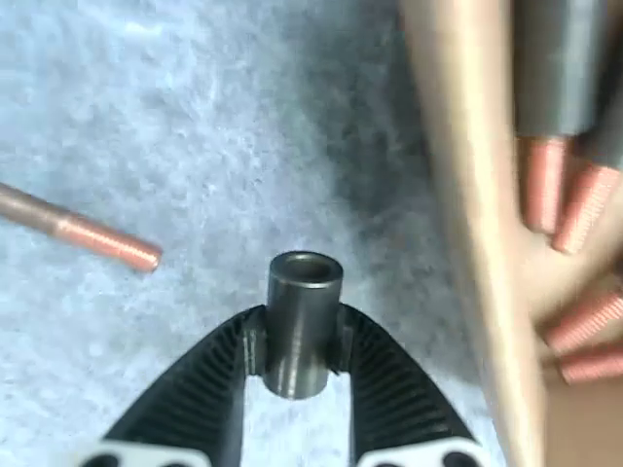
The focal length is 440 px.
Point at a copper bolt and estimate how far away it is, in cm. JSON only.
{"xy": [86, 234], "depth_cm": 13.2}
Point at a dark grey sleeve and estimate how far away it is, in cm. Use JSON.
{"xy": [304, 290], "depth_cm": 10.0}
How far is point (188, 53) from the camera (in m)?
0.112
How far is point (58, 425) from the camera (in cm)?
18.5
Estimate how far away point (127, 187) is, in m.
0.132
